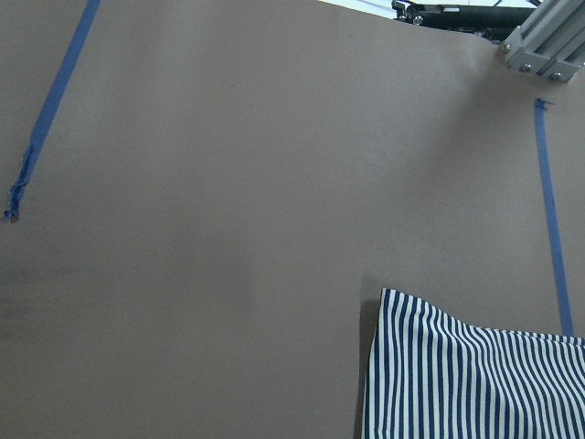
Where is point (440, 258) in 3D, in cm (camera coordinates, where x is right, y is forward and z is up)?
(11.0, 31.8, -2.7)

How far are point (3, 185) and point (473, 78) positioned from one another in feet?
1.277

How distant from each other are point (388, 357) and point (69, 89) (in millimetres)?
295

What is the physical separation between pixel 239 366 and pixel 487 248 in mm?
207

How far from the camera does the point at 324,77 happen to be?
1.180 feet

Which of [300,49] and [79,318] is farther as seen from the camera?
[300,49]

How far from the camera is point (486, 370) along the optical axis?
290 mm

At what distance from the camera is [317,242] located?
30.4cm

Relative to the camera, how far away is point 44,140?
0.959 ft

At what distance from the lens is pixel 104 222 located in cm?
28.0

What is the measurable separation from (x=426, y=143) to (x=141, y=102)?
9.01 inches

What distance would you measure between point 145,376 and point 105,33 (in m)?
0.261

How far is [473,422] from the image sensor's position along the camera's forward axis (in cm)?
27.4

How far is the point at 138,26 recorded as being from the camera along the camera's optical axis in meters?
0.343

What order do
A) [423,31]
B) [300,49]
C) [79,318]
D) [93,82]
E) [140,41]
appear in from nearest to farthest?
[79,318]
[93,82]
[140,41]
[300,49]
[423,31]

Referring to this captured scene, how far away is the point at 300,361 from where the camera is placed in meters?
0.271

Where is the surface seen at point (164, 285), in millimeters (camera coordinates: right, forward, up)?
(-82, 272, -41)

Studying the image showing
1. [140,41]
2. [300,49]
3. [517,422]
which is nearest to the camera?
[517,422]

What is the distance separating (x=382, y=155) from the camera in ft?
1.123

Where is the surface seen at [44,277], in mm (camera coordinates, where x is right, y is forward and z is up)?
(-152, 260, -34)

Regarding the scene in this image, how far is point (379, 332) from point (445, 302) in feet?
0.187

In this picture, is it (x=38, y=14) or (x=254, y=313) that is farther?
(x=38, y=14)

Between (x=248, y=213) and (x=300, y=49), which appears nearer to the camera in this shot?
(x=248, y=213)
